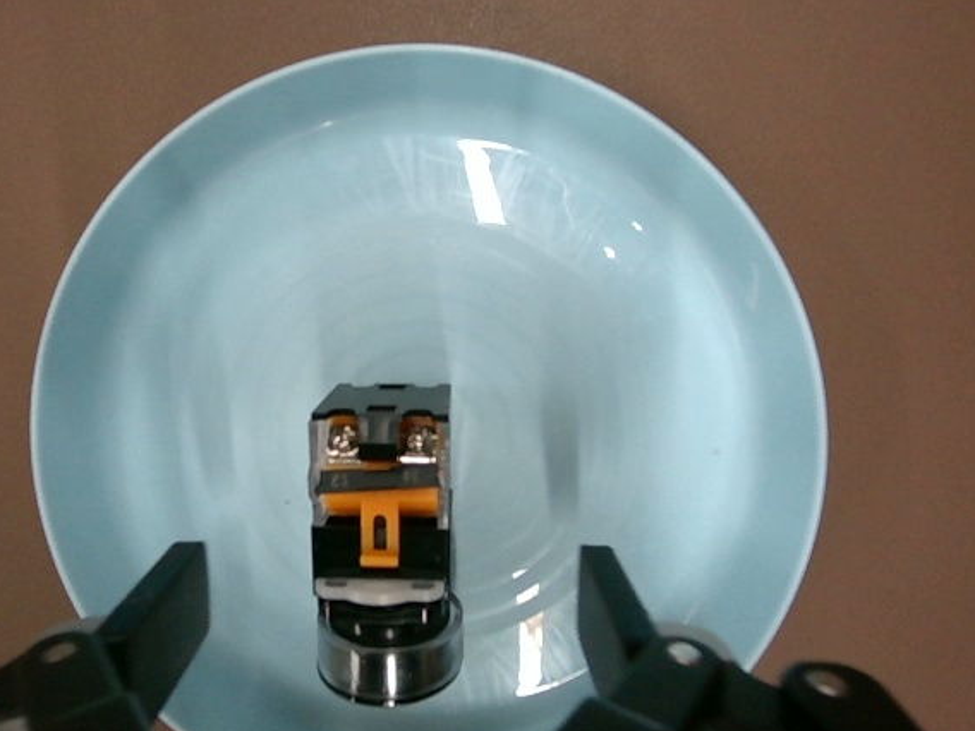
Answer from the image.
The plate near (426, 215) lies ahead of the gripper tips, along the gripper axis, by 0.9 centimetres.
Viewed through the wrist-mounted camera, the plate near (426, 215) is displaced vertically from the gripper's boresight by 9.1 centimetres up.
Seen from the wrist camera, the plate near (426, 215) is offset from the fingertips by 0.8 centimetres right.
